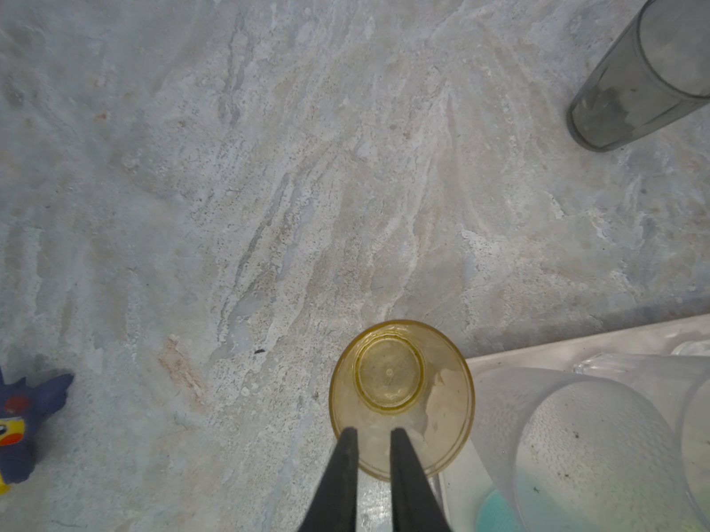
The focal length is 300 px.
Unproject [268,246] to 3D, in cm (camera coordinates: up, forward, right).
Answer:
(1.4, 24.3, -6.8)

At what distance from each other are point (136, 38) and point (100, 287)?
20.0cm

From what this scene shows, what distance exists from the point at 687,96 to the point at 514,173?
4.10 inches

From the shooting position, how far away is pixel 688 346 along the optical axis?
215 mm

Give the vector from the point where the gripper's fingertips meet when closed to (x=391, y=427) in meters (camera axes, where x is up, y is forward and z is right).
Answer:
(-0.056, 0.119, 0.020)

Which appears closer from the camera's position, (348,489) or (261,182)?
(348,489)

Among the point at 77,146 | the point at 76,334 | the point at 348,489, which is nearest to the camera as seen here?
the point at 348,489

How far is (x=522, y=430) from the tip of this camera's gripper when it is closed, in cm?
7.4

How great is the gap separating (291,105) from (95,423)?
271 millimetres

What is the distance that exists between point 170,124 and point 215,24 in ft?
0.310

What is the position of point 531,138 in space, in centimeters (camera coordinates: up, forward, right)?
(10.4, 25.1, 15.4)

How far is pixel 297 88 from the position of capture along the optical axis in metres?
0.263

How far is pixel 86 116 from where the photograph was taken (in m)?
0.264

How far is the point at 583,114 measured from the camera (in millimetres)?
229

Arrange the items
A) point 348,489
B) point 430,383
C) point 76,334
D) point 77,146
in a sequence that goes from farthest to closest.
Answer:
point 77,146
point 76,334
point 430,383
point 348,489

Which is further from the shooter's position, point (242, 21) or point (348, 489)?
point (242, 21)

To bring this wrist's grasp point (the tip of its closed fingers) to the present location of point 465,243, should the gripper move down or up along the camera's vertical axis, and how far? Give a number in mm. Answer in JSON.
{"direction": "up", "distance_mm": 70}

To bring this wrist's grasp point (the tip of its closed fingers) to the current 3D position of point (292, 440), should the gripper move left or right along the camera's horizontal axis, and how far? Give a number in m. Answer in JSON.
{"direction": "left", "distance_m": 0.051}

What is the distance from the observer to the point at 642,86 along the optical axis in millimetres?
179

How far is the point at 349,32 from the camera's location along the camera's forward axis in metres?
0.270

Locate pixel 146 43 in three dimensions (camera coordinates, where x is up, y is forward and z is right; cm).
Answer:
(17.7, 27.3, -17.6)

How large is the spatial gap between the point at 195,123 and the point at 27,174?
13.3 cm

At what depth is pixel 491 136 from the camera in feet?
0.826

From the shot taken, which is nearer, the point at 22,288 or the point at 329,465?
the point at 329,465

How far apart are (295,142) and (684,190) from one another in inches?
13.30

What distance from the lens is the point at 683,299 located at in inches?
8.91

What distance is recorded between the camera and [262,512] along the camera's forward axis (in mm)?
215
